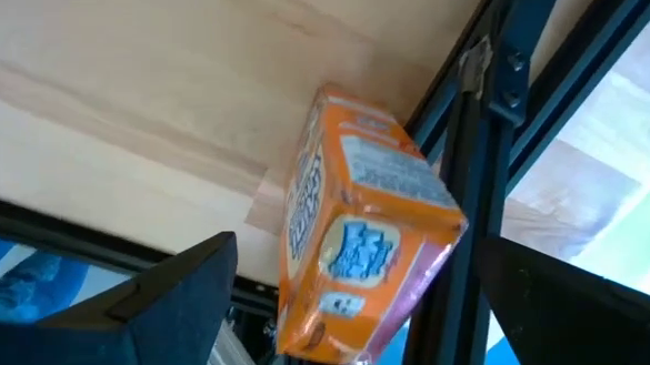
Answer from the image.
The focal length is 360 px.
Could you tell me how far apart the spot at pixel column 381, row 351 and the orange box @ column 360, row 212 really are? 0.056m
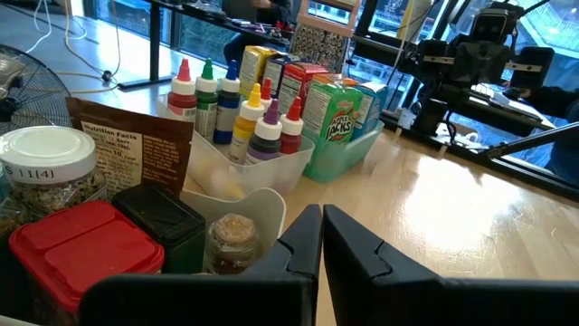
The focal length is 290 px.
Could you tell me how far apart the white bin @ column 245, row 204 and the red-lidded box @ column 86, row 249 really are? 0.112m
